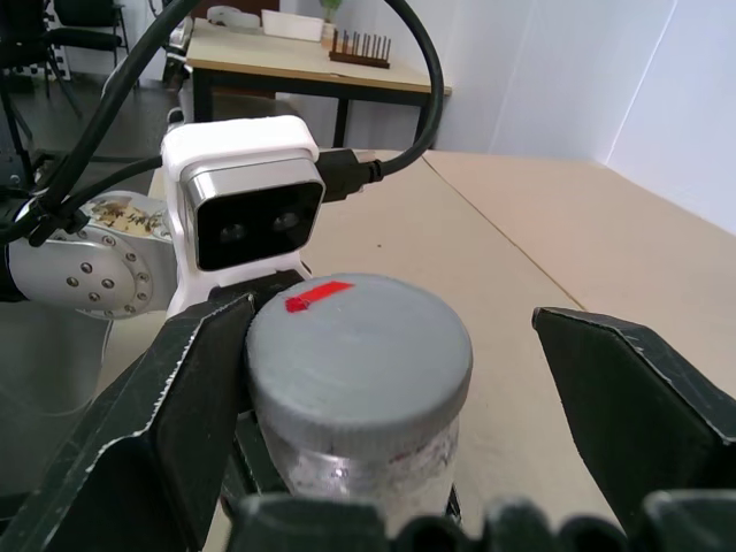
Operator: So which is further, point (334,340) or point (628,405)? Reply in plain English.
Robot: Of the two, point (334,340) and point (628,405), the farther is point (334,340).
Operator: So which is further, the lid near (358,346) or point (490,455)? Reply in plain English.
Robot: Of the two, the lid near (358,346) and point (490,455), the farther is point (490,455).
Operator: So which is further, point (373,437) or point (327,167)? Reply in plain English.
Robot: Of the two, point (373,437) and point (327,167), the farther is point (327,167).
